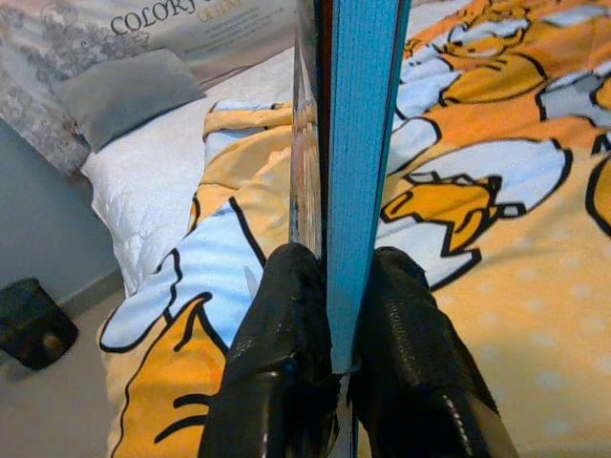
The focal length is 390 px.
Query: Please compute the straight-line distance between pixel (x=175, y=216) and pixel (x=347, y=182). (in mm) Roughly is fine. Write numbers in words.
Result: Five hundred fifty-five millimetres.
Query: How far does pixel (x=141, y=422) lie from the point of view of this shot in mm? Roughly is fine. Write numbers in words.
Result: Two hundred forty-eight millimetres.
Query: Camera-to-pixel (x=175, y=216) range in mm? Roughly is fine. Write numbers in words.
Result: Five hundred eighty-two millimetres.
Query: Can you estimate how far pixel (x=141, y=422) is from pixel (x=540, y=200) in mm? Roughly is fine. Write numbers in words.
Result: Three hundred eighteen millimetres.
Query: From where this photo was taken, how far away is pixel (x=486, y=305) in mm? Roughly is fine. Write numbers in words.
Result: Two hundred thirty-six millimetres.
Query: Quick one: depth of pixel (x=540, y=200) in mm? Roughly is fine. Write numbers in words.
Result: Two hundred eighty-seven millimetres.
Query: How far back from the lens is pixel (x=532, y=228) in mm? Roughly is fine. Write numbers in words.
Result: Two hundred seventy millimetres.
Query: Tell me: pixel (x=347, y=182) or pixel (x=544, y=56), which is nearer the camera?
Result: Pixel (x=347, y=182).
